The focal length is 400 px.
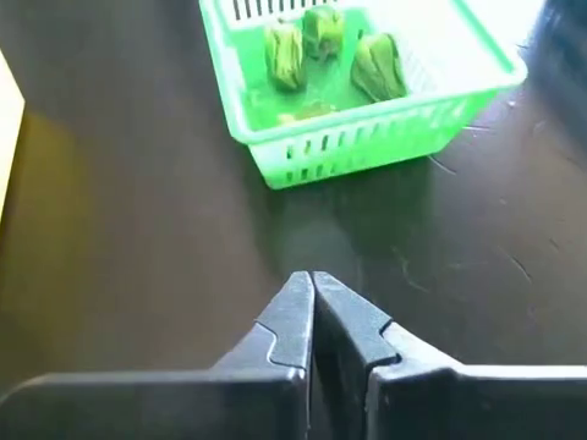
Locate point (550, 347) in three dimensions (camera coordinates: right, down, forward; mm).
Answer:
(103, 51, 162)

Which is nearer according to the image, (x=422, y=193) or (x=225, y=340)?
(x=225, y=340)

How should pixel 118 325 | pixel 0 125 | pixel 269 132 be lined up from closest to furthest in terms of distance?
pixel 269 132, pixel 118 325, pixel 0 125

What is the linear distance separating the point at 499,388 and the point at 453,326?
14.2 cm

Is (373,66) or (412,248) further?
(373,66)

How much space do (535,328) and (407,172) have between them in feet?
0.29

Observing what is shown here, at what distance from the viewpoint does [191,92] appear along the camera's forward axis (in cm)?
23.3

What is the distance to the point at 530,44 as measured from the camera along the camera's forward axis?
247 mm

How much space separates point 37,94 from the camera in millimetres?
235

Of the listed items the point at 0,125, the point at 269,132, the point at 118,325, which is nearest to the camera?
the point at 269,132

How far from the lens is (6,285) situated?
17.7 centimetres

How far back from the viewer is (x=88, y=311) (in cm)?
17.1

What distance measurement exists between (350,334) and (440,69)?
6.64 inches

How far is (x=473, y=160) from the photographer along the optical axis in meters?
0.21

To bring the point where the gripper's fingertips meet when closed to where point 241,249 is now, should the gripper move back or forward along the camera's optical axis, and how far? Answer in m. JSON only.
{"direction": "forward", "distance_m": 0.074}

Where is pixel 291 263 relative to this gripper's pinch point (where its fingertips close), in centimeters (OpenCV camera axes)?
(-0.7, 0.1, 7.1)

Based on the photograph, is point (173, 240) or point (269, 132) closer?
point (269, 132)

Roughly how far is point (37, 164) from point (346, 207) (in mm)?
167

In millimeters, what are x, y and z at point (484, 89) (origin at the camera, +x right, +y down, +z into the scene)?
(72, -49, 153)

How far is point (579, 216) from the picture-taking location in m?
0.19

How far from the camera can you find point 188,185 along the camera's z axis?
0.20 metres

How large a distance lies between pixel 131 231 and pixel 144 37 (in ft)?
0.48

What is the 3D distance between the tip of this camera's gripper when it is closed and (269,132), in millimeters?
64

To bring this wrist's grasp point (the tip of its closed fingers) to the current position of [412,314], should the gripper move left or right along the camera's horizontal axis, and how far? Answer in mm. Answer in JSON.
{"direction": "right", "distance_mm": 43}

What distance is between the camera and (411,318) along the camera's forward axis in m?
0.17

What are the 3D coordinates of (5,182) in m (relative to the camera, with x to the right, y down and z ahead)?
(-0.145, -0.019, 0.193)

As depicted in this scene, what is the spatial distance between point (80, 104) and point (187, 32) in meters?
0.09
